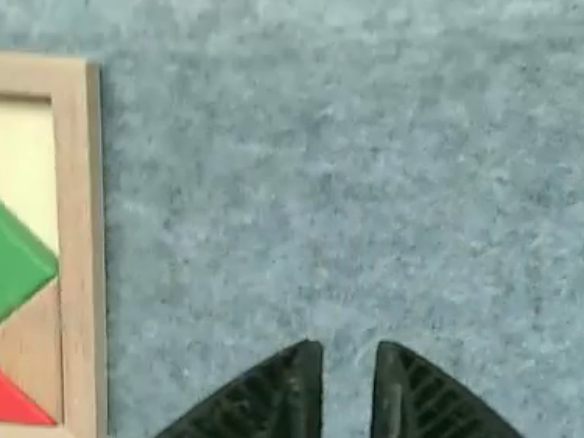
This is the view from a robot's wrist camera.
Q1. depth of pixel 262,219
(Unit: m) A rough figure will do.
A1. Approx. 0.20 meters.

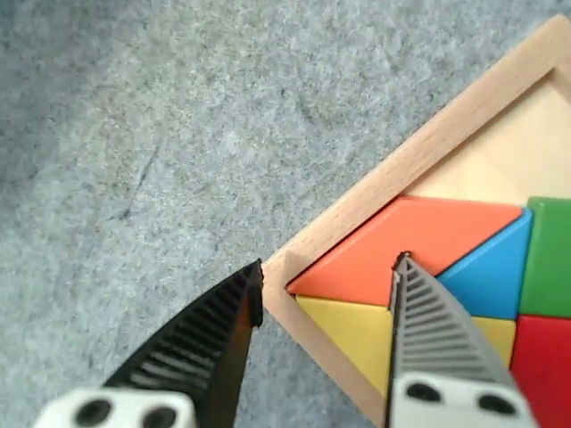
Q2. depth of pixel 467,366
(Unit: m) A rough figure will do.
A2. Approx. 0.08 meters.

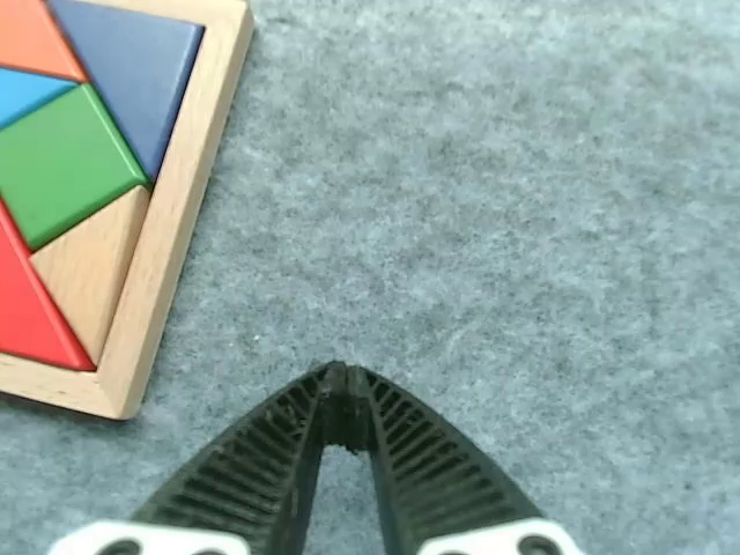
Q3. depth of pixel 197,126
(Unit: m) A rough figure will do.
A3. Approx. 0.14 meters.

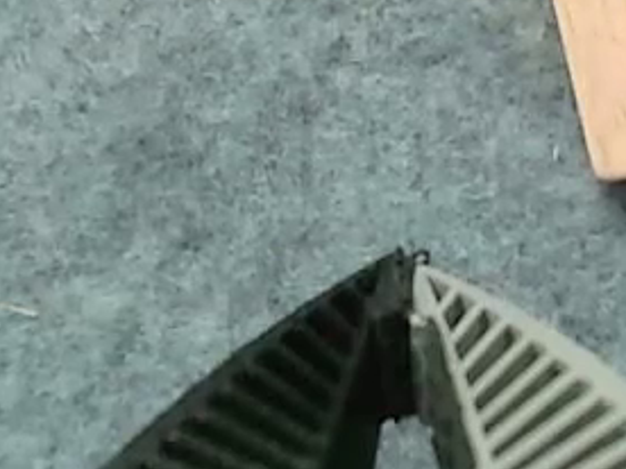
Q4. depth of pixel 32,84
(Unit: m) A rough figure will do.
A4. Approx. 0.16 meters.

